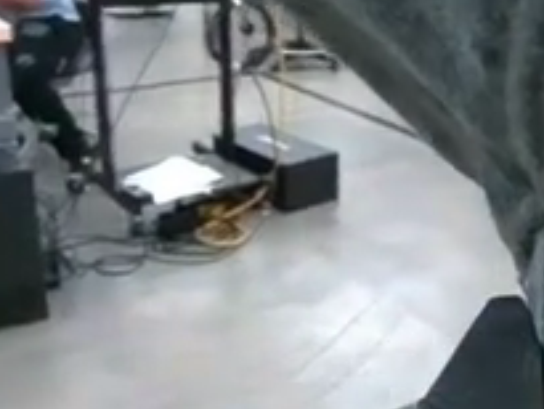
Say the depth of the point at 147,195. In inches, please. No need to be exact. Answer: About 136 inches.
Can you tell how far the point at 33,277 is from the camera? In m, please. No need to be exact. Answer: The point at 33,277 sits about 2.81 meters away.
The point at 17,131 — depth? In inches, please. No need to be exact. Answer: The point at 17,131 sits about 112 inches away.
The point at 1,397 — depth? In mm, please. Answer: 2487 millimeters or so.
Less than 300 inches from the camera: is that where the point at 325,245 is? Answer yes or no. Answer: yes
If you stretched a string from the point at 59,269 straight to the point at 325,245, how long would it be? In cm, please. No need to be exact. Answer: Looks like 91 centimeters.
